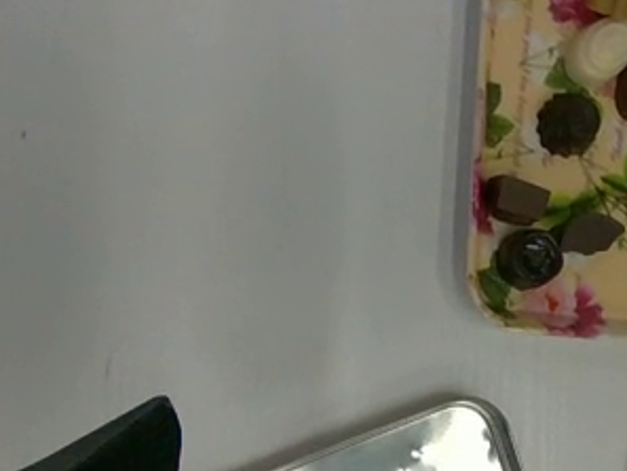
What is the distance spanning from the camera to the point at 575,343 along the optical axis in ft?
1.209

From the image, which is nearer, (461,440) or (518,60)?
(461,440)

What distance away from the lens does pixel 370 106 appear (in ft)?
1.187

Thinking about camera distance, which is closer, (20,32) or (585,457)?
(20,32)

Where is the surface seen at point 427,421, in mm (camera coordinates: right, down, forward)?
(49, 80, 349)

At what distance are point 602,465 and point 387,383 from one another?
0.113 meters

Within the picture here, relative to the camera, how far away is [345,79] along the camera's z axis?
0.361 meters

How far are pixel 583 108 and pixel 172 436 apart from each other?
27.9 centimetres

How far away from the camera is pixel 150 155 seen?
0.343m

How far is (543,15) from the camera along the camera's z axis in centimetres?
38.0

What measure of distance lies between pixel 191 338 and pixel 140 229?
4.7 cm

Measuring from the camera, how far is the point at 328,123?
358 mm

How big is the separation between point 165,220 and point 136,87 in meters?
0.053

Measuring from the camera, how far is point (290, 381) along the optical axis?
343mm

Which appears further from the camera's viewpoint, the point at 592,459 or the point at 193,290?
the point at 592,459

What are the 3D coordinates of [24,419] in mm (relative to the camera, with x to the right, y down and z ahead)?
(-107, 69, 323)

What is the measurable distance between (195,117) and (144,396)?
0.112 m

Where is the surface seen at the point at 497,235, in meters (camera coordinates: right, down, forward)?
(0.082, 0.000, 0.364)

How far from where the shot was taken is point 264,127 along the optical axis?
13.87 inches

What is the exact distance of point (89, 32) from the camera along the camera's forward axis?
34.4 cm

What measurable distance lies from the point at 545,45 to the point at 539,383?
0.508 ft
